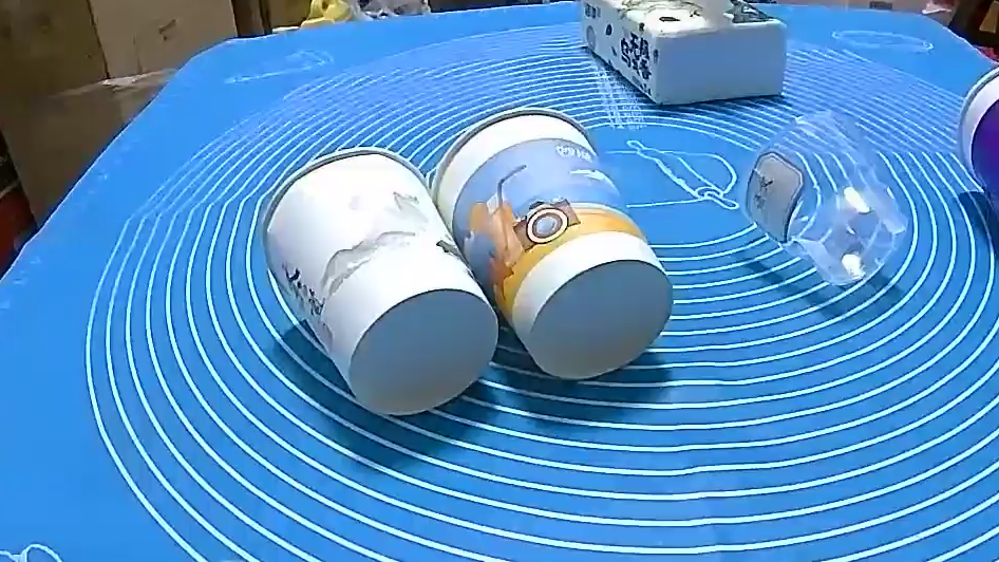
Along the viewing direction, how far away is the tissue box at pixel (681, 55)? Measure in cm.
About 41.1 cm
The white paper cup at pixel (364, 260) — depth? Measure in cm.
About 23.2 cm
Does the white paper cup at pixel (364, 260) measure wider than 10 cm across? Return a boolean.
False
